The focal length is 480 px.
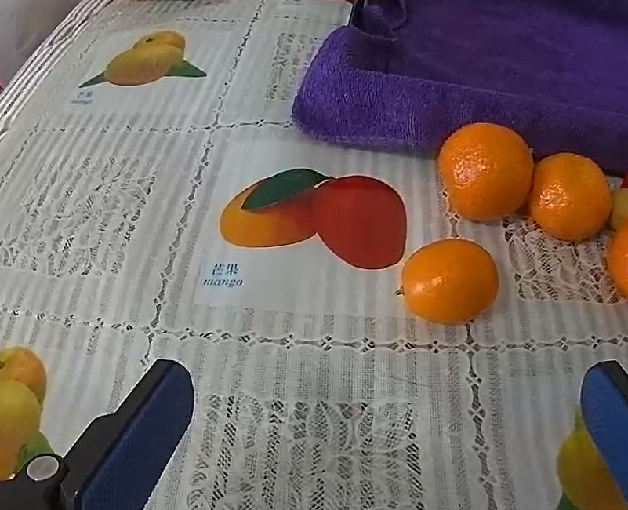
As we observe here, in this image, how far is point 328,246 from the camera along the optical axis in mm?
204

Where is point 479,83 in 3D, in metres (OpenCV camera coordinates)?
(0.098, -0.104, 0.267)

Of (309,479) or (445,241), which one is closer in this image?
(309,479)

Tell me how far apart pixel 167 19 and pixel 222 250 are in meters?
0.227

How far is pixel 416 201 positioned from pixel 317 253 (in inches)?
2.16

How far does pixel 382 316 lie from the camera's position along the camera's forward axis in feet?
0.602

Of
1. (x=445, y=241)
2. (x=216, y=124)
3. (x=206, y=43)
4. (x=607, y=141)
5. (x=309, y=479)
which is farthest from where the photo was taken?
(x=206, y=43)

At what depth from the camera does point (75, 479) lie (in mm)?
70

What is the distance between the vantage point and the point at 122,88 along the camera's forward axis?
0.276m

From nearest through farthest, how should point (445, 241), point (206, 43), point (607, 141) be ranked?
point (445, 241) → point (607, 141) → point (206, 43)

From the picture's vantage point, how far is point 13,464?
0.145m

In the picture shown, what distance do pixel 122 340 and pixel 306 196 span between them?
0.339 feet

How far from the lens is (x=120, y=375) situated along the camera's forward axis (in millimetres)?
170

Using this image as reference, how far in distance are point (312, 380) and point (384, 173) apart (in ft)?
0.360

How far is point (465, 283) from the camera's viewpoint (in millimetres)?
164

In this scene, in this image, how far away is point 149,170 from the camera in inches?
9.13

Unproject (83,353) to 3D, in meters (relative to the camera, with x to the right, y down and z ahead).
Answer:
(-0.093, 0.039, 0.175)

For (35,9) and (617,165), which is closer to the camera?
(617,165)

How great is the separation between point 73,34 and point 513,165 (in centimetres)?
34.5

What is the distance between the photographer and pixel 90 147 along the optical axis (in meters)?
0.246

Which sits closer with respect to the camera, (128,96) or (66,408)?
(66,408)

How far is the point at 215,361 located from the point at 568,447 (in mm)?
132

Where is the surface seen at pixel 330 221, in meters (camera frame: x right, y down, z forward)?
(0.007, -0.015, 0.212)
